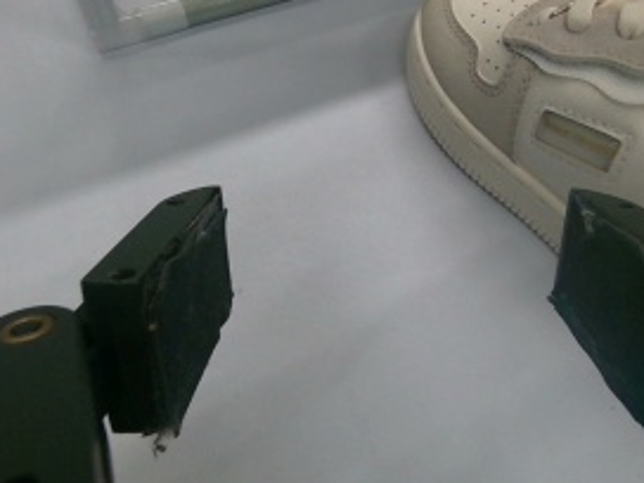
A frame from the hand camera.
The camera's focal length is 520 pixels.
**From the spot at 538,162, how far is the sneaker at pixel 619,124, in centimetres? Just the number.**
2.7

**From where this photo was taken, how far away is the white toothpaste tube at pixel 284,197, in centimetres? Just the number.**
Not in this picture

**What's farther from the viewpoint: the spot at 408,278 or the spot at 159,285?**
spot at 408,278

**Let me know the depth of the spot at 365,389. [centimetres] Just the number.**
14.4

